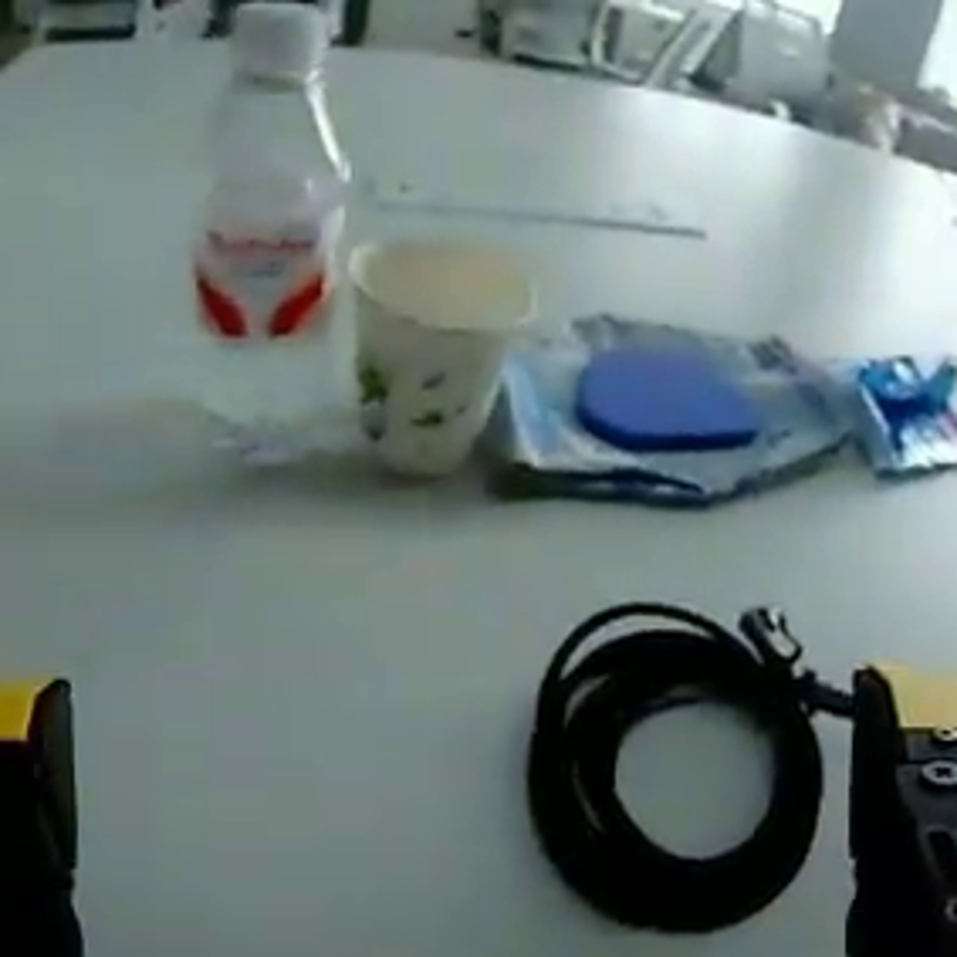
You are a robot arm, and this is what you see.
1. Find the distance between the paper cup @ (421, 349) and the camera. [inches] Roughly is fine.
10
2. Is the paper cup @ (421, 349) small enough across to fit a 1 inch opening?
no
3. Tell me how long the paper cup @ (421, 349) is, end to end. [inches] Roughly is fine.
4
